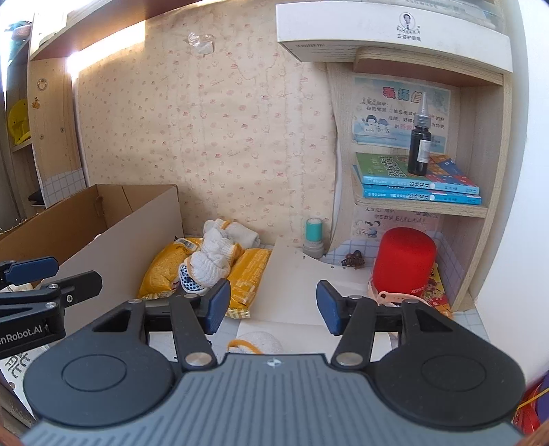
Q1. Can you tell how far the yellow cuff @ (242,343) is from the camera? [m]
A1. Approximately 0.208 meters

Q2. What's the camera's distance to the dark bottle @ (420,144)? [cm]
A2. Approximately 22.7 centimeters

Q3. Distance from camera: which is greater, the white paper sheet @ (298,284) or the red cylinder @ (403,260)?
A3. The white paper sheet

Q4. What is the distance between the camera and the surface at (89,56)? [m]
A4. Approximately 0.357 meters

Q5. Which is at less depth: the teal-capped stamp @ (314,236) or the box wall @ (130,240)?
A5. The box wall

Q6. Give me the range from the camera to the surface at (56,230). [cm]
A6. Approximately 34.6 centimeters

